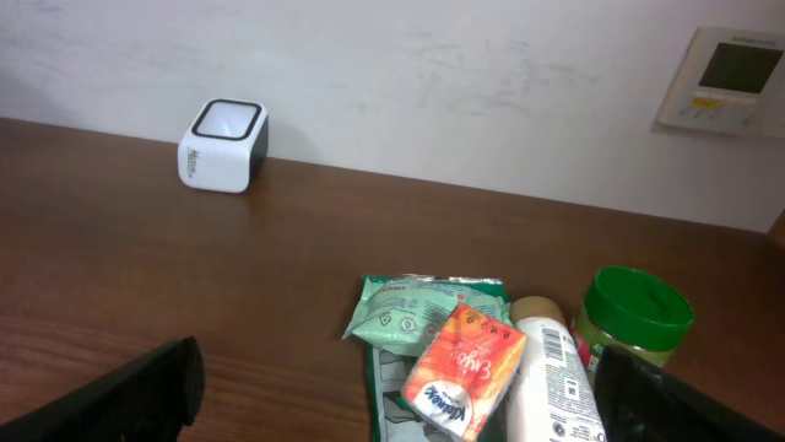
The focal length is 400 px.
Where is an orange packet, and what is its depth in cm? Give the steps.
Pixel: (459, 379)
Edge pixels: (427, 349), (503, 393)
Span in the image = sqrt((503 - 427)**2 + (393 - 349)**2) = 88 px
Physical span ~ 5.3 cm
Distance = focal length * physical span / span in the image = 400 * 5.3 / 88 = 24.1 cm
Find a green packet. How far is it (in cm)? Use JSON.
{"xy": [407, 305], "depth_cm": 31.2}
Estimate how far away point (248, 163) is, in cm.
49.8
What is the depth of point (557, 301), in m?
0.40
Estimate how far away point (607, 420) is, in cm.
8.9
